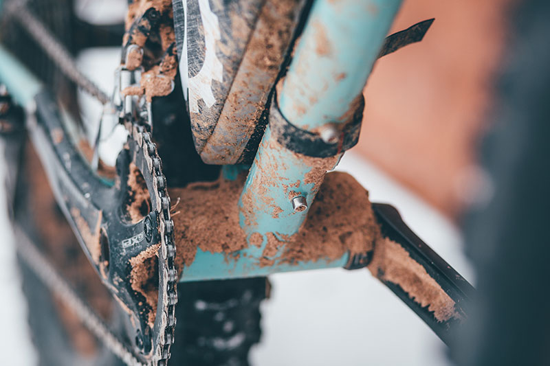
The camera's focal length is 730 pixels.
**Question:** The turquoise painted tube at (247, 266) — depth?
**Answer:** About 42.9 centimeters

**Question:** Please tell me the depth of point (350, 128) as seen from the camera.
**Answer:** About 34.7 centimeters

**Question:** Would point (291, 204) be more than 54 centimeters from the camera in this shot? True or false?
**Answer:** False

**Question:** need distance the turquoise painted tube at (247, 266) to point (226, 221)
**Answer:** About 3.0 centimeters

**Question:** Along the viewing direction, how far away is point (193, 303)?
**Answer:** About 48.6 centimeters

**Question:** How far off is point (291, 204) from point (193, 303)?
**Answer:** About 13.7 centimeters

**Question:** Does the gap between the lens and point (226, 221) exceed 30 centimeters? True or false?
**Answer:** True

